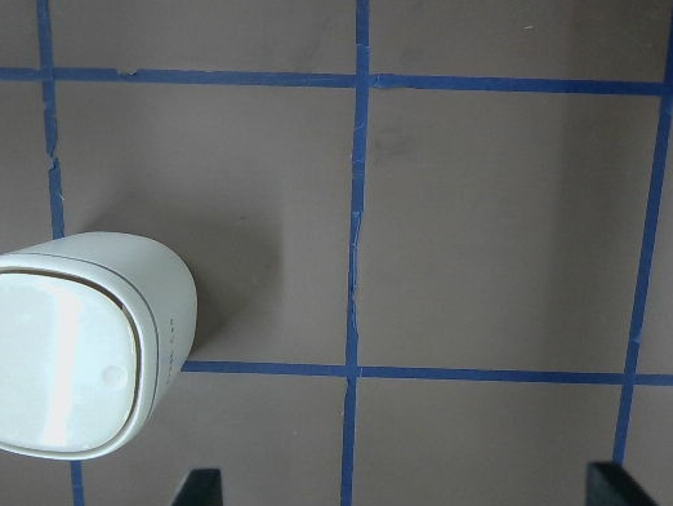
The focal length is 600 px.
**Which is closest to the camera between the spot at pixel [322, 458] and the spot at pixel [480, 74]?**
the spot at pixel [480, 74]

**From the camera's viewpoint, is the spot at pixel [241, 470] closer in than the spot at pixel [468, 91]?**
no

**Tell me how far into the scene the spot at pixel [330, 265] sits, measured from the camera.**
19.3 inches

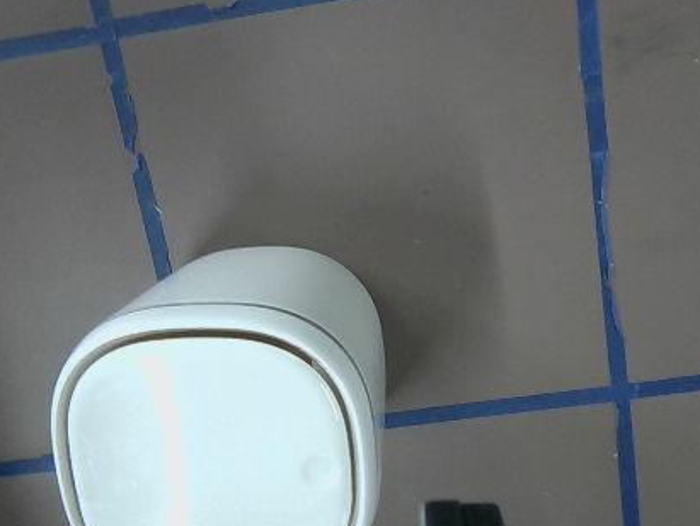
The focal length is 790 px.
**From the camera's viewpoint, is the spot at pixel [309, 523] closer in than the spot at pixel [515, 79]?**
yes

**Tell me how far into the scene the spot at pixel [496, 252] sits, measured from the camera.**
16.6 inches

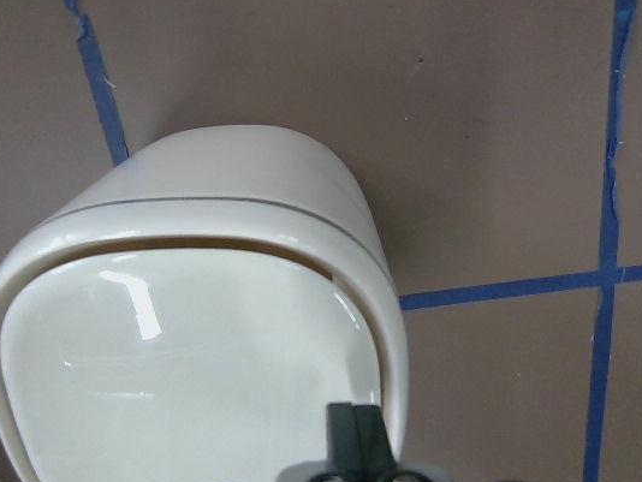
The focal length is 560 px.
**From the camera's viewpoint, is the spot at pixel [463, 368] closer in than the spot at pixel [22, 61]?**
no

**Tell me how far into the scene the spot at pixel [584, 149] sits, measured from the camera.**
10.7 inches

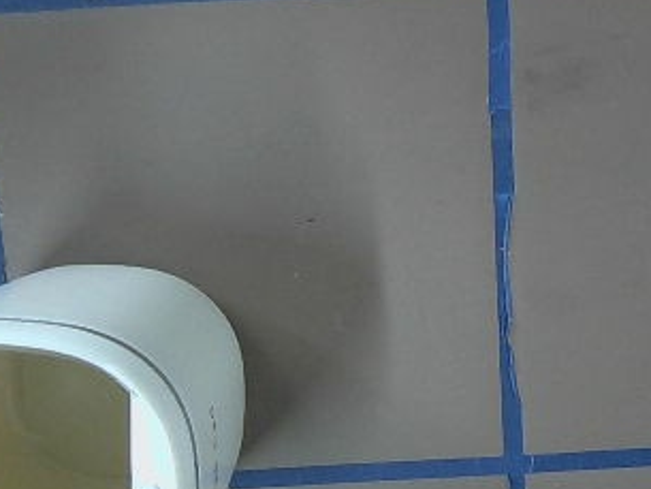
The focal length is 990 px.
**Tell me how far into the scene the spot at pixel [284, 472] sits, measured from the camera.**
19.6 inches

